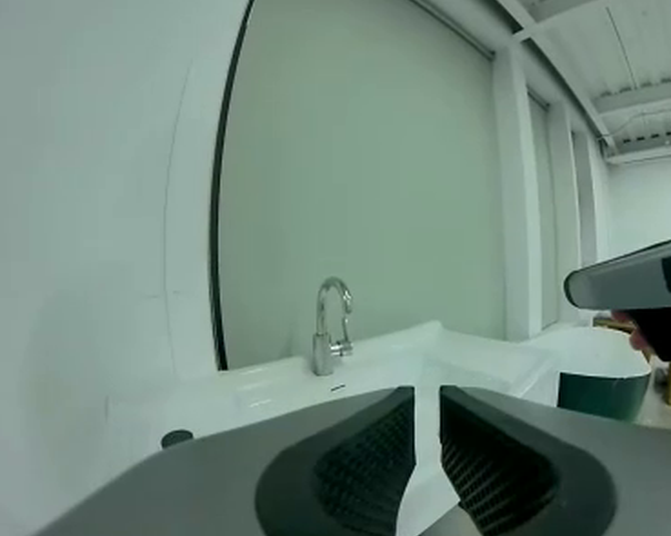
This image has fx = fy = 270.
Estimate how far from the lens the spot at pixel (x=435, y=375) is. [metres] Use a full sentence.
In this image, the depth of the spot at pixel (x=435, y=375) is roughly 0.740 m.

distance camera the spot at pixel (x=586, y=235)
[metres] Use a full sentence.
The z-distance from the camera to the spot at pixel (x=586, y=235) is 2.143 m.

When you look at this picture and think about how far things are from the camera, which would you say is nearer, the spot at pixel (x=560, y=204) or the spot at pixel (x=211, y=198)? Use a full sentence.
Checking the spot at pixel (x=560, y=204) against the spot at pixel (x=211, y=198), the one with less depth is the spot at pixel (x=211, y=198).

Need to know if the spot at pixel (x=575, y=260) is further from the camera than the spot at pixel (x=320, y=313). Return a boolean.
true

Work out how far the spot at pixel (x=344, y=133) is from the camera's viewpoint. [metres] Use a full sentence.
Looking through the camera, the spot at pixel (x=344, y=133) is about 0.961 m away.

